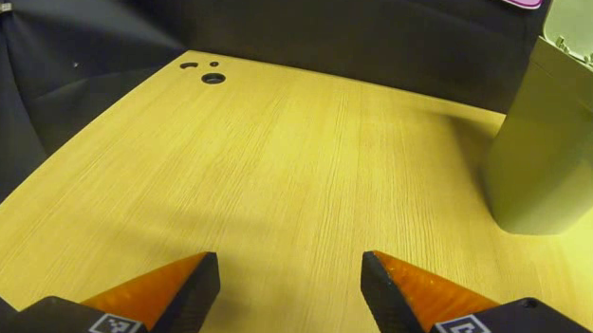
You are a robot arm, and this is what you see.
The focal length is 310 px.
Say how much deeper the wooden table located at (268, 173) sits than the surface at (158, 239). Answer in a sentence. It's 10.9 centimetres deeper.
Which is further into the scene, the surface at (475, 125) or the surface at (36, 218)? Tell me briefly. Farther: the surface at (475, 125)
nearer the camera? the surface at (496, 293) or the surface at (397, 285)
Answer in a sentence. The surface at (397, 285) is closer to the camera.
In this picture, how far from the camera is the surface at (294, 220)? Answer in a sentence. It's 38.2 centimetres away.
Give the depth of the surface at (152, 210) relative to the camera. Answer in a sentence. It's roughly 35.8 centimetres from the lens.
For the log: distance between the surface at (152, 210) and the wooden table located at (268, 173)? Tell me briefly. 17.3 centimetres
